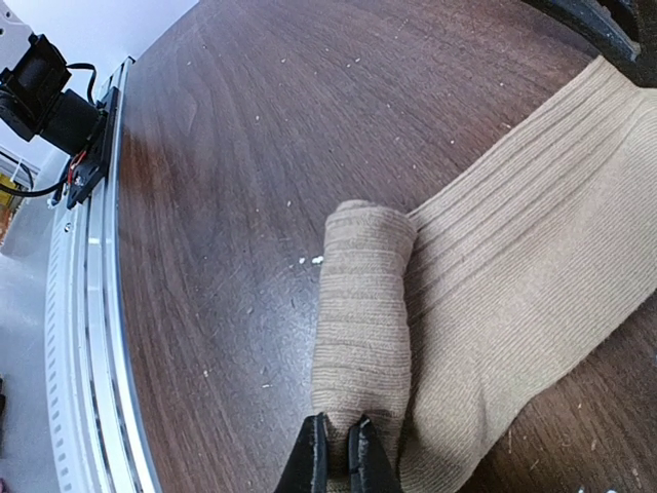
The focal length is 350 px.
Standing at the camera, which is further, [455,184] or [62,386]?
[62,386]

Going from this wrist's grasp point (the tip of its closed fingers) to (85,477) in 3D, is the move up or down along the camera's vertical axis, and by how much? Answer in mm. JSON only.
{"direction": "down", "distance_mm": 93}

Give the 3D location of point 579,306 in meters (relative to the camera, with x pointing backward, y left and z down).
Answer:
(-0.080, -0.069, 0.017)

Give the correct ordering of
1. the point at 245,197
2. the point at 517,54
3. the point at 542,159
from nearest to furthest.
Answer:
1. the point at 542,159
2. the point at 517,54
3. the point at 245,197

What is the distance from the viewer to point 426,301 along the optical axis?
10.6 centimetres

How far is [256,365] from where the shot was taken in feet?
0.418

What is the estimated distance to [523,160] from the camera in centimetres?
10.7

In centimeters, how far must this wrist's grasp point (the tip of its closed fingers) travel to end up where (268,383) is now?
4.0

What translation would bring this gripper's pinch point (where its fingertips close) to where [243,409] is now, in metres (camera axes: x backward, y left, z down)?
(-0.030, 0.037, 0.010)

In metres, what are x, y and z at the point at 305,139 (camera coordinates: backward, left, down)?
(-0.161, 0.013, -0.050)

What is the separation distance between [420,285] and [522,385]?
0.045 m

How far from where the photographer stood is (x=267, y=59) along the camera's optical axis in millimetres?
211

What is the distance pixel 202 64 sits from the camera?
0.863 ft

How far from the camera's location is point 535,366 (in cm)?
8.2

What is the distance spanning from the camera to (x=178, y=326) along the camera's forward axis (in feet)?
0.509

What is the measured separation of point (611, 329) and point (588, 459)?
0.038 meters

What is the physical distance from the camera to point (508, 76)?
0.401 ft

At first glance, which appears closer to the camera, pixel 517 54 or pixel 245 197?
pixel 517 54

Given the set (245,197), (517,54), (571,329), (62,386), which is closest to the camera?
(571,329)

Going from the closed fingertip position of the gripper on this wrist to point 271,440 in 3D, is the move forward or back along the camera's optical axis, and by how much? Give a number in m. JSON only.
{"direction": "forward", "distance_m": 0.021}

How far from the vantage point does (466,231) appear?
10.8 centimetres

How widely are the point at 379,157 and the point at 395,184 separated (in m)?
0.015

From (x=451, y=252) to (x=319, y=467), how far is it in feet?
0.246

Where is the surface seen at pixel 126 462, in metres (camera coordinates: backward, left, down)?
(-0.139, 0.112, 0.118)

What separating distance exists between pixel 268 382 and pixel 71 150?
353 millimetres

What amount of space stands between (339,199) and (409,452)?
0.095 metres
